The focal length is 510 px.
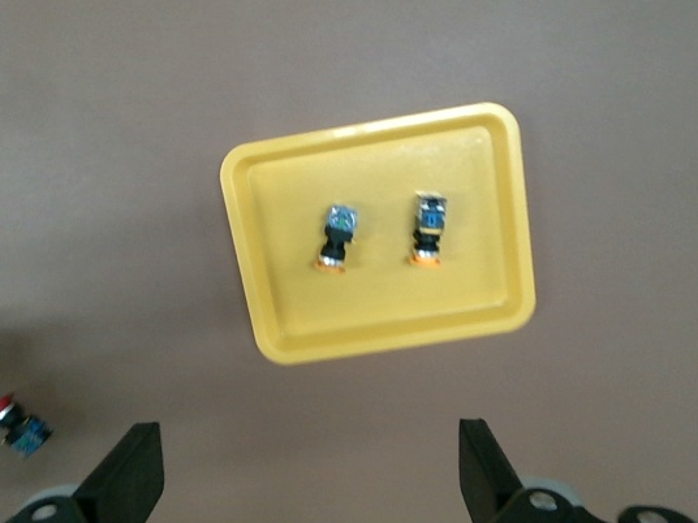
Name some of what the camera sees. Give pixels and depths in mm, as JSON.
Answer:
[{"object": "yellow tray", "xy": [379, 315], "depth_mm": 628}]

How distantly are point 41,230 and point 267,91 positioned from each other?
331mm

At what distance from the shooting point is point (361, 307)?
62.6cm

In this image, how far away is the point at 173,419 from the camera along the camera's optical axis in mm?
668

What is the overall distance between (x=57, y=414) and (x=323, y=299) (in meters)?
0.395

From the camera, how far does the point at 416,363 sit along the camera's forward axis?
0.638m

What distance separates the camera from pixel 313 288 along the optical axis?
62.2 cm

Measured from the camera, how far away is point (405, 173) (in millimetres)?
585

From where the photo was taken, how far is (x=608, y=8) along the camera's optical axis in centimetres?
53.6

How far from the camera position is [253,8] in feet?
1.795

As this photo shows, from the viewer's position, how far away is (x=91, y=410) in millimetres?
669

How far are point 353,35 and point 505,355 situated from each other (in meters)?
0.423

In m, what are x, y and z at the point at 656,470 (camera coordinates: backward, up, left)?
(-0.662, -0.272, -0.401)

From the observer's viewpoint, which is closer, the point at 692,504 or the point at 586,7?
the point at 586,7

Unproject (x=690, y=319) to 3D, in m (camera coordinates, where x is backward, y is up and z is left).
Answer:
(-0.614, -0.070, -0.416)

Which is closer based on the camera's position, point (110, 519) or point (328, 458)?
point (110, 519)

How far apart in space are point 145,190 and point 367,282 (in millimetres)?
290

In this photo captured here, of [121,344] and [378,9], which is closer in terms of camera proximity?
[378,9]
